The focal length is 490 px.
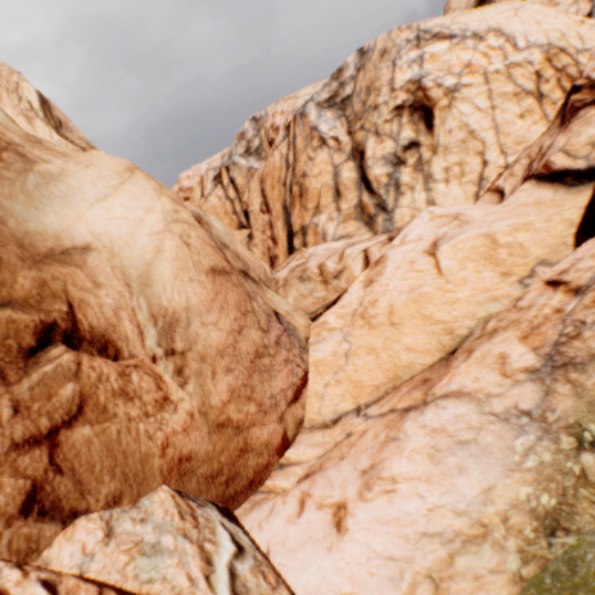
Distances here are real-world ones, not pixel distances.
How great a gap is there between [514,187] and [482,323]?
6.30 m

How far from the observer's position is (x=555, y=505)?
26.1ft

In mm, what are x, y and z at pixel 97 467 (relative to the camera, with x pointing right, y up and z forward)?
(-2919, -2471, 6743)

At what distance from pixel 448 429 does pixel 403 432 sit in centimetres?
85

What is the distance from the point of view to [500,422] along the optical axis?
337 inches

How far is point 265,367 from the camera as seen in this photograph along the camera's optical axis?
34.1ft

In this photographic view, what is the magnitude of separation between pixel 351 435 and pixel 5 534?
6686 millimetres

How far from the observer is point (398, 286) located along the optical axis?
12770mm

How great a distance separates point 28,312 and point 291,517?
5600mm

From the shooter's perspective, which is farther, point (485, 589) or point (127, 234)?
point (127, 234)

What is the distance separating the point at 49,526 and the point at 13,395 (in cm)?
191

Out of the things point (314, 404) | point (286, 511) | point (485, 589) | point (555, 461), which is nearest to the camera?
point (485, 589)

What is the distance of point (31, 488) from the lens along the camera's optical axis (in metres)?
6.07

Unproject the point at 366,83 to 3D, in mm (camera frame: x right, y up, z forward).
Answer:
(3596, 11603, 27775)

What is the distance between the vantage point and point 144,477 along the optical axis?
7.42 meters

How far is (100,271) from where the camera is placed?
27.6 ft

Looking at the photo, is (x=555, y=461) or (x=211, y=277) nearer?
(x=555, y=461)

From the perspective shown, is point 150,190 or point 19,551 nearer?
point 19,551

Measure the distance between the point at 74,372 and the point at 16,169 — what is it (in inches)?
159

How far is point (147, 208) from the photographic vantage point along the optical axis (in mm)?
9168

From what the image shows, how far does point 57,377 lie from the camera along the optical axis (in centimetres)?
656

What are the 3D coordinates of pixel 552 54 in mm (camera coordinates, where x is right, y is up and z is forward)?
(10993, 10539, 23080)

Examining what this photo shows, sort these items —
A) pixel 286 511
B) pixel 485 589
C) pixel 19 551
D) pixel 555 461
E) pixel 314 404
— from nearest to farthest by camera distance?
pixel 19 551 → pixel 485 589 → pixel 555 461 → pixel 286 511 → pixel 314 404
